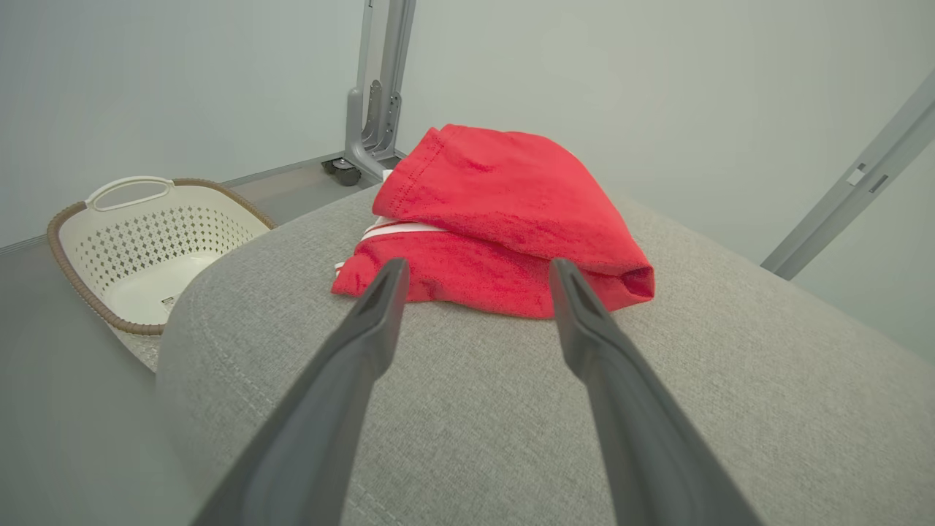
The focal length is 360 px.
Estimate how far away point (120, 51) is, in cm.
49.4
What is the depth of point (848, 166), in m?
0.591
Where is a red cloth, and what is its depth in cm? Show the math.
Location: (491, 185)
Edges: (373, 206), (632, 238)
Size in pixels = sqrt((632 - 373)**2 + (238 - 206)**2) = 261 px
Actual size ~ 17.7 cm
Distance from the camera = focal length * actual size / size in pixels = 360 * 17.7 / 261 = 24.4 cm
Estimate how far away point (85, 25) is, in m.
0.447
